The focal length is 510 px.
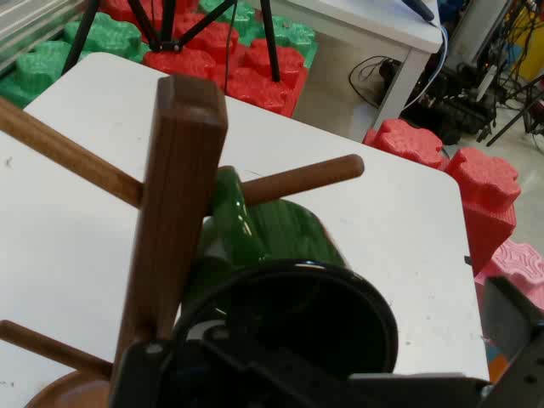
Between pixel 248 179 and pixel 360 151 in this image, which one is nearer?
pixel 248 179

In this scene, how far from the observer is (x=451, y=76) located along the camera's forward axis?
81.78 inches

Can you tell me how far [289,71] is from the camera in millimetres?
1027

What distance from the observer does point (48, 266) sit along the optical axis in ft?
1.582

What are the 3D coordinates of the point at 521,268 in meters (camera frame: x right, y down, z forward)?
(0.496, 0.129, 1.033)

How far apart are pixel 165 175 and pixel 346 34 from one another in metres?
1.144

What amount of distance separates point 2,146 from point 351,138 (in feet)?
4.870

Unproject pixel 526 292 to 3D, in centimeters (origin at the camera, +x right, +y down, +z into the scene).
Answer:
(50.4, 17.7, 103.1)

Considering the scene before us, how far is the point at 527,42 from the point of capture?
8.312 feet

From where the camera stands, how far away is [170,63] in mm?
914

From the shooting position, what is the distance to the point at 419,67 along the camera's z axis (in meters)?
1.271

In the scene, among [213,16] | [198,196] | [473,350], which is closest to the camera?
[198,196]

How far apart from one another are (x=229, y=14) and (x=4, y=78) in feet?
1.635

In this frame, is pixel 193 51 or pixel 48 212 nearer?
pixel 48 212

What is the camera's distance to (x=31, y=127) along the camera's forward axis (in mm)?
160

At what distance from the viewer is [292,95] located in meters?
1.017

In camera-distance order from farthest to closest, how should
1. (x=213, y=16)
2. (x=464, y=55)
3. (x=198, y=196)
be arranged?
(x=464, y=55) → (x=213, y=16) → (x=198, y=196)

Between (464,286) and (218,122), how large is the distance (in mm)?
536

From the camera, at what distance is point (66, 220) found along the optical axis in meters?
0.528

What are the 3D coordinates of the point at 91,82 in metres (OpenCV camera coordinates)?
(-0.252, -0.169, 0.721)

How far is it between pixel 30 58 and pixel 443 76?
1657 millimetres

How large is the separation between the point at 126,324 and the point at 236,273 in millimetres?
68
